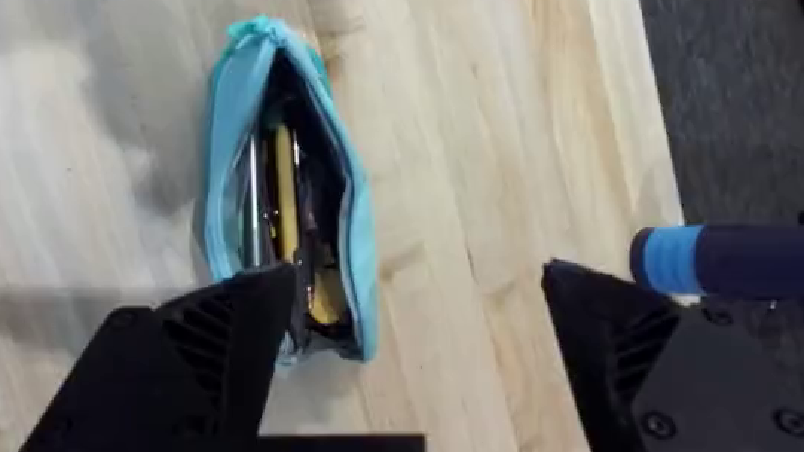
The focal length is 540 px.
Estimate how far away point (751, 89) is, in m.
2.328
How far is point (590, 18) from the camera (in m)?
0.582
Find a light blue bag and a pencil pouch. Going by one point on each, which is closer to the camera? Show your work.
Light blue bag: pixel (266, 45), depth ≈ 31.2 cm
Pencil pouch: pixel (286, 213), depth ≈ 36.3 cm
Comparison: 31.2 < 36.3
Answer: light blue bag
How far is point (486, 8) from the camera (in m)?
0.510
